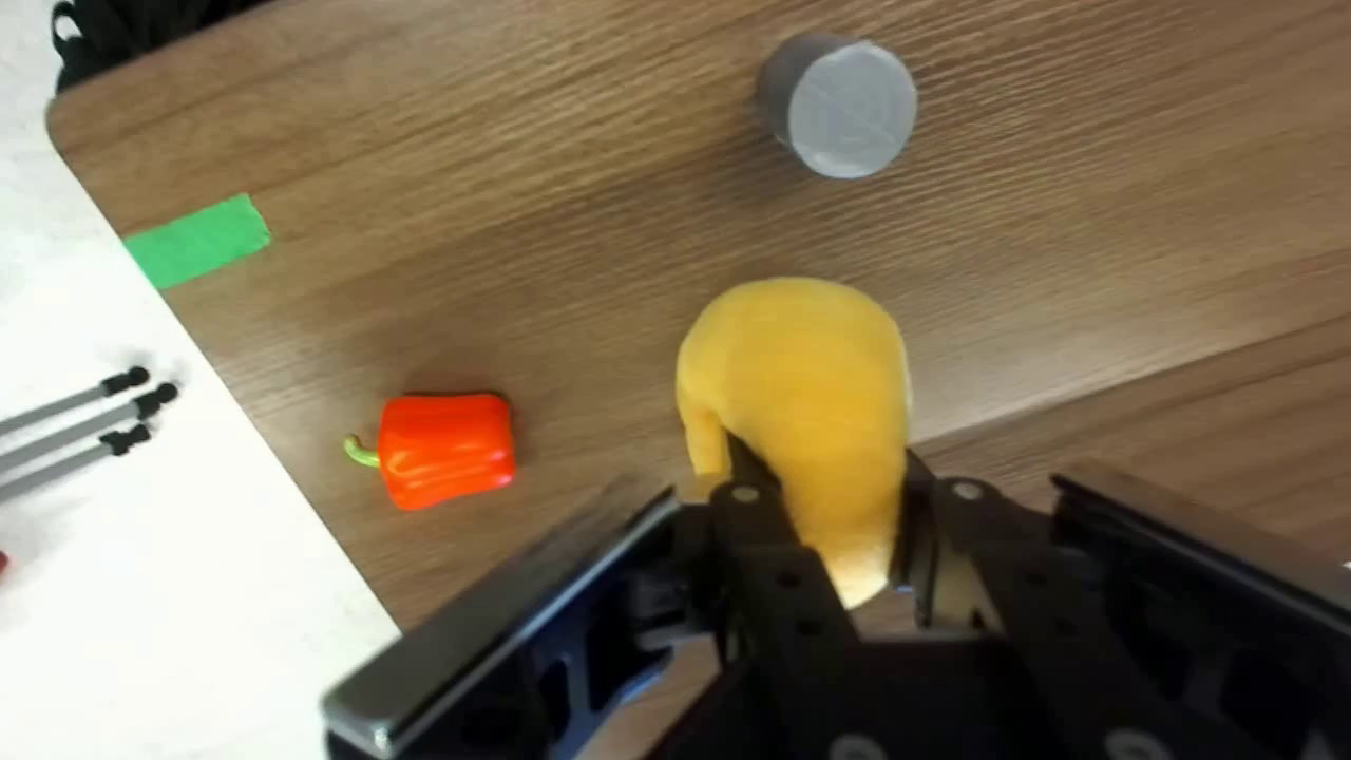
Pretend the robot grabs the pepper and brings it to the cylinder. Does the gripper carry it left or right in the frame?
right
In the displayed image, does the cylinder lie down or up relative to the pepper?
up
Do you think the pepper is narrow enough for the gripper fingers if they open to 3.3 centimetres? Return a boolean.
false
